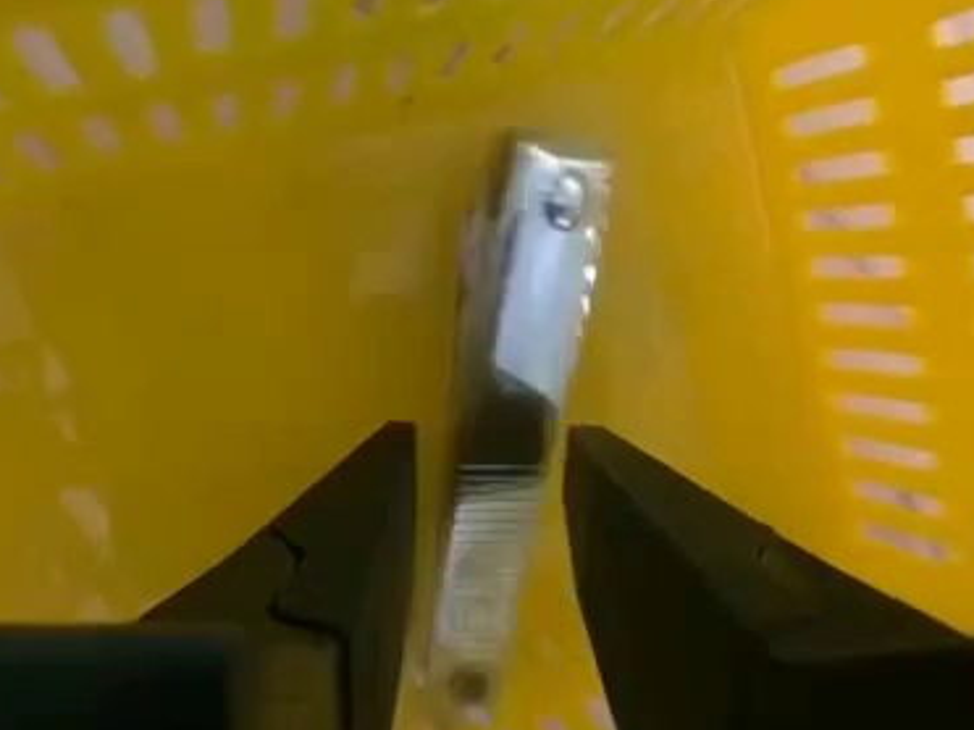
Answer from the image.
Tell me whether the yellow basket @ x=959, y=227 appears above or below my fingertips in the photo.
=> In the photo, the yellow basket @ x=959, y=227 is above the fingertips.
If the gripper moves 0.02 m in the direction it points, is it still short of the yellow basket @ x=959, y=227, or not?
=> no
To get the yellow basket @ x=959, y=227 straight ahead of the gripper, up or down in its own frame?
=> In gripper coordinates, pointing straight at the yellow basket @ x=959, y=227 requires the gripper to move up.
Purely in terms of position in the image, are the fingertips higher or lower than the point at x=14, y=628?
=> In the image, the fingertips appear higher than the point at x=14, y=628.
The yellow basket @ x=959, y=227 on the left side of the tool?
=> no
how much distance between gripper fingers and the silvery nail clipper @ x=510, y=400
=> Around 0.009 m to the silvery nail clipper @ x=510, y=400.
